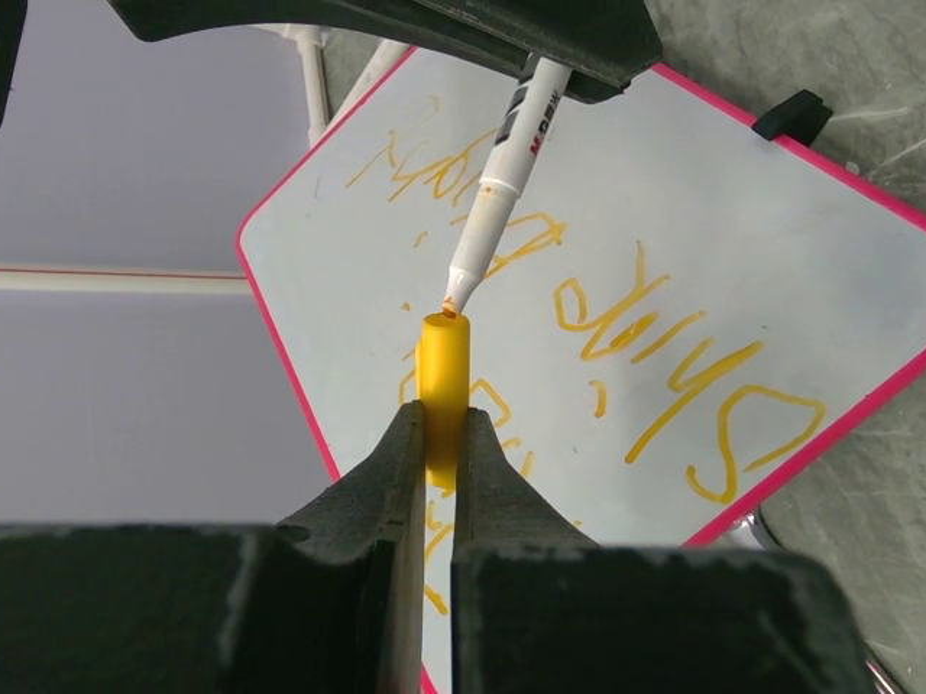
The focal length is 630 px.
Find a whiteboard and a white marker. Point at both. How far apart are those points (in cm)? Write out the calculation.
Whiteboard: at (719, 297), depth ≈ 28.7 cm
White marker: at (544, 75), depth ≈ 13.7 cm
Difference across the image ≈ 10.3 cm
Depth difference = 28.7 - 13.7 = 15.0 cm
Total distance = √(difference across the image² + depth difference²) = √(10.3² + 15.0²) = 18.2 cm
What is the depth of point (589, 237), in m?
0.336
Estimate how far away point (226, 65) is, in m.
0.781
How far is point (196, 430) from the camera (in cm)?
64.2
